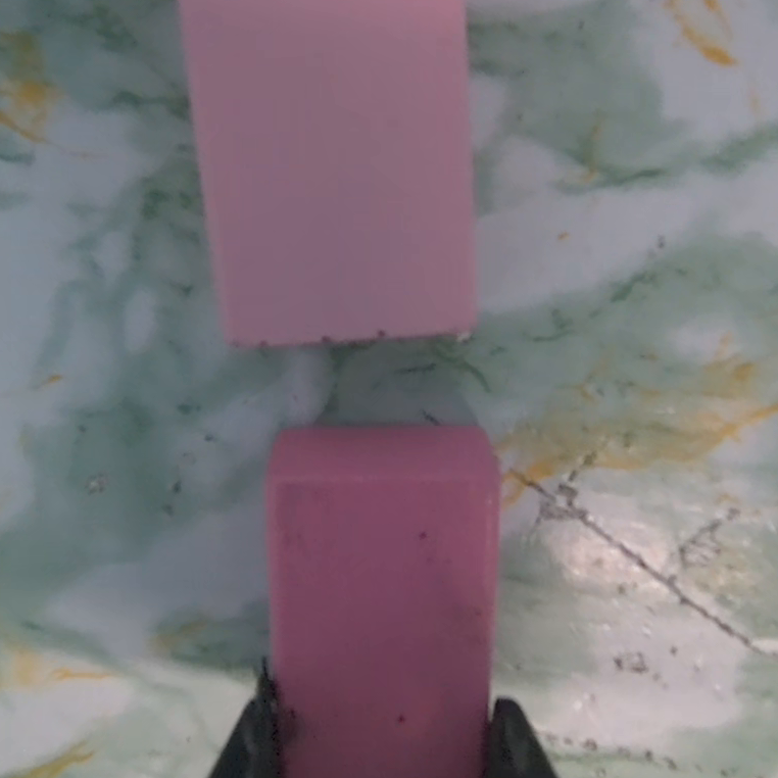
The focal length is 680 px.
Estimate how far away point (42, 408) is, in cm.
9.7
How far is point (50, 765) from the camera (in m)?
0.112
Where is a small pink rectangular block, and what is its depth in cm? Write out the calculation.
Position in the image: (382, 497)
Opposite edges: (271, 658), (490, 656)
Size in pixels = sqrt((490 - 271)^2 + (658 - 656)^2) = 219 px
Actual size ≈ 2.7 cm
Distance = focal length * actual size / size in pixels = 680 * 2.7 / 219 = 8.4 cm
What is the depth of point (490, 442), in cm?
9.6
